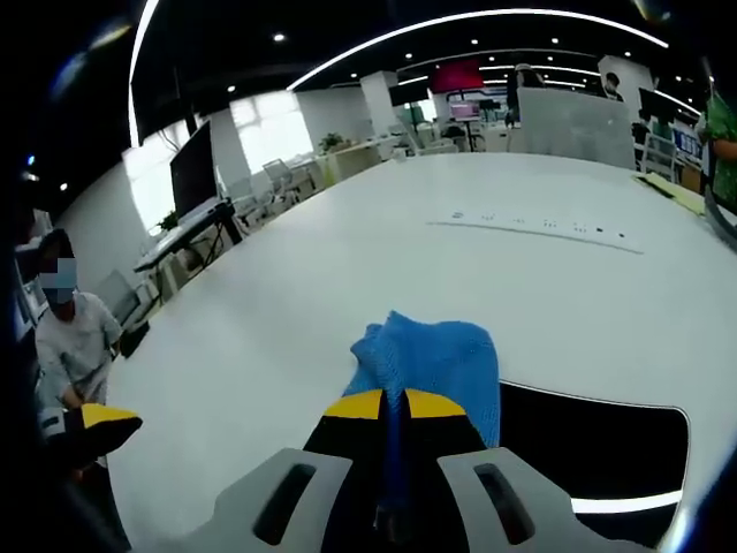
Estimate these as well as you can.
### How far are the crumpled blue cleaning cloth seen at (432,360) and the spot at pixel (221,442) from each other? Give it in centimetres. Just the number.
16.7

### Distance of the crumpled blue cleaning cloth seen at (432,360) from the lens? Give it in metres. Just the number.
0.124

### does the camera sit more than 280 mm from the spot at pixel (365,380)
No.

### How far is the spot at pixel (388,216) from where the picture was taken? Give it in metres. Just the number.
0.384

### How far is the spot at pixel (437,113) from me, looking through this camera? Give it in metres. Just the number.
4.463

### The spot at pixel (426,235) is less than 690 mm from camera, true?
Yes.

